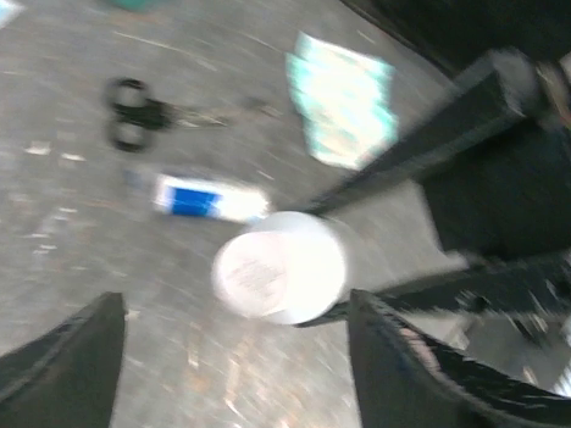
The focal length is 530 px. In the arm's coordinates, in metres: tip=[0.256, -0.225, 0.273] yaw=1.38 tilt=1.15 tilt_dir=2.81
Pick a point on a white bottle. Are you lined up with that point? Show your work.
White bottle: at (281, 265)
Spot straight below the gripper: (134, 345)
Offset right in the image ≈ 0.022 m
Offset up in the image ≈ 0.014 m
Image right, in the arm's axes = (cos(yaw), sin(yaw)) = (cos(1.38), sin(1.38)) = (0.190, 0.982)
Image up, in the arm's axes = (-sin(yaw), cos(yaw)) = (-0.982, 0.190)
Move = offset right × image right + offset up × image up = 0.022 × (0.190, 0.982) + 0.014 × (-0.982, 0.190) = (-0.010, 0.024) m
Goal = tip + move = (0.256, -0.225) + (-0.010, 0.024) = (0.246, -0.201) m
Length of the move = √((-0.010)² + 0.024²) = 0.026 m
Lined up (within 0.02 m)? 0.026 ≥ 0.02, so no
